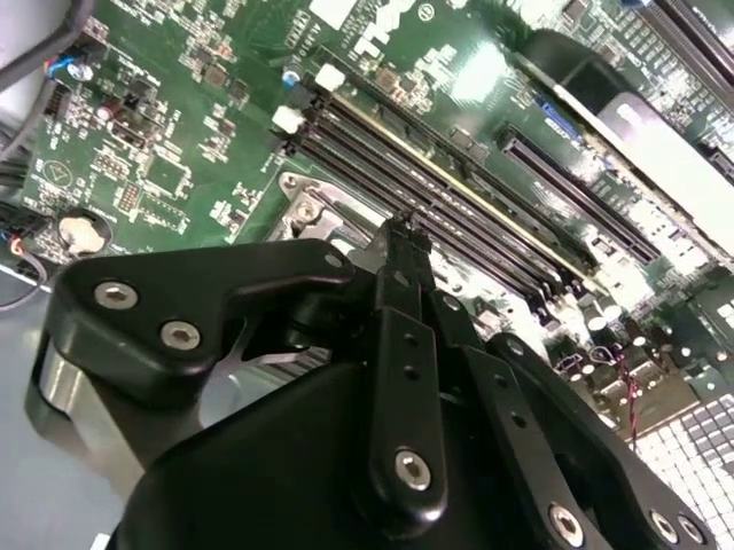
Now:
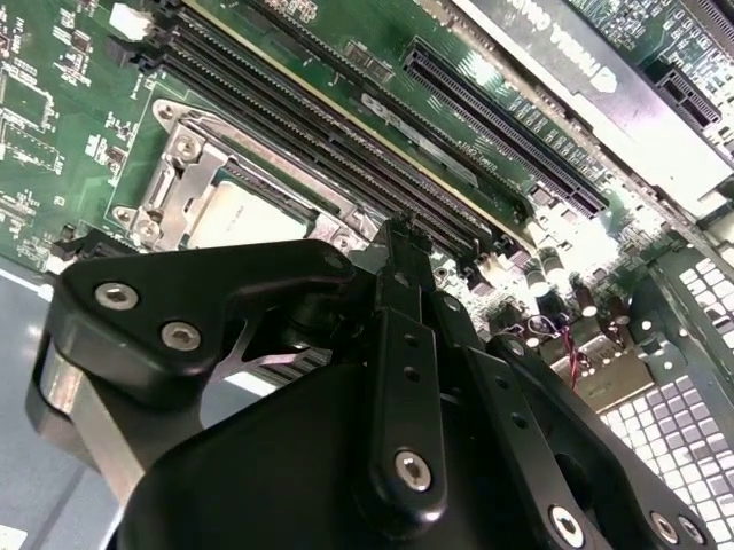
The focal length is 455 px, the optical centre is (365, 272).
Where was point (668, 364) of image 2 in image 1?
[710, 385]
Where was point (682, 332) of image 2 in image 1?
[721, 357]
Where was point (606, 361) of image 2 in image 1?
[652, 383]
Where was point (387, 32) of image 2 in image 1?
[488, 123]
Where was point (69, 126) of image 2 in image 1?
[200, 194]
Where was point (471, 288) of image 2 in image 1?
[544, 325]
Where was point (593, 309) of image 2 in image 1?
[642, 340]
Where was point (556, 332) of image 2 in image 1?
[612, 360]
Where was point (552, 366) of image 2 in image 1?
[605, 389]
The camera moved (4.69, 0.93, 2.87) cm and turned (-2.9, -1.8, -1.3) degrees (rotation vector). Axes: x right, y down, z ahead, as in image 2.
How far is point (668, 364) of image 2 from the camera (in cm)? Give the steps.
Same point in image 1: (710, 385)
Lens distortion: small
With the camera's turn undone = (710, 385) rotated by (2.9, 1.8, 1.3) degrees = (726, 371)
Disparity in x = 726 − 668 = 58 px
Pixels from centre = 726 − 365 = 361 px
Depth = (focal length × move right − pixels from centre × move ahead) / disparity = (455 × 4.69 − 361 × 2.87) / 58 = (2133.95 − 1036.07) / 58 = 1097.88 / 58 = 18.9 cm
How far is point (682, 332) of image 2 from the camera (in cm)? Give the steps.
Same point in image 1: (721, 357)
Lens distortion: small
With the camera's turn undone = (721, 357) rotated by (2.9, 1.8, 1.3) degrees = (740, 344)
Disparity in x = 740 − 682 = 58 px
Pixels from centre = 740 − 365 = 375 px
Depth = (focal length × move right − pixels from centre × move ahead) / disparity = (455 × 4.69 − 375 × 2.87) / 58 = (2133.95 − 1076.25) / 58 = 1057.7 / 58 = 18.2 cm
